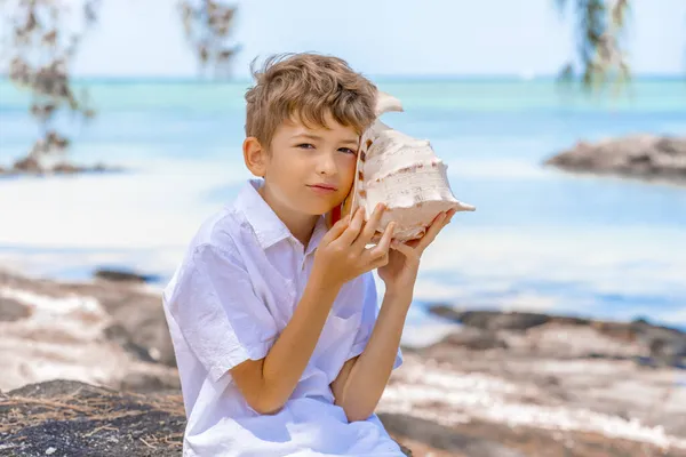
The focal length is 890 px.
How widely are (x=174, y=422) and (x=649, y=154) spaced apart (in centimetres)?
955

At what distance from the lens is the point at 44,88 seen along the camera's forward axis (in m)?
5.28

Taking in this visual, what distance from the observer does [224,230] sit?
1.45m

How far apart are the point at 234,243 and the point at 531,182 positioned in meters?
10.1

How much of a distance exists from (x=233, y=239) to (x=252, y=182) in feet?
0.50

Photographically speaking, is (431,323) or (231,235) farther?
(431,323)

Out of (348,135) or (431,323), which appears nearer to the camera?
(348,135)

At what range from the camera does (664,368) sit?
4.76 m

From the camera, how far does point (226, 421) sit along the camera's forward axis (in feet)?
4.76

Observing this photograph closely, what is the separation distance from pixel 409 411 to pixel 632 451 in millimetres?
938

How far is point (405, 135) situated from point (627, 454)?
2496 mm

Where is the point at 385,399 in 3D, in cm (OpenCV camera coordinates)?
(20, 81, 422)

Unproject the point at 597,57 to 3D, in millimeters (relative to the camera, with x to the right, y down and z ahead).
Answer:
(971, -652, 3406)

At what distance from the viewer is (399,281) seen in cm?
155

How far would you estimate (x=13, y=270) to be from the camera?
7.03 m

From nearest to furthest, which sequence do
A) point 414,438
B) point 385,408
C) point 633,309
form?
1. point 414,438
2. point 385,408
3. point 633,309

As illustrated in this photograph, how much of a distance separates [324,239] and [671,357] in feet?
13.4

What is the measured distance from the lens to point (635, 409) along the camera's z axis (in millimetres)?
4152

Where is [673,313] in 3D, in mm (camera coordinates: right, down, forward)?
(2381, 613, 6422)

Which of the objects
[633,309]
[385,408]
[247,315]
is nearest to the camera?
[247,315]

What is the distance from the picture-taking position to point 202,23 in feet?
14.6

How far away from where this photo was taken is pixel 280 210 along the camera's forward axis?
152cm

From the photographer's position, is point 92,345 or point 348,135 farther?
point 92,345
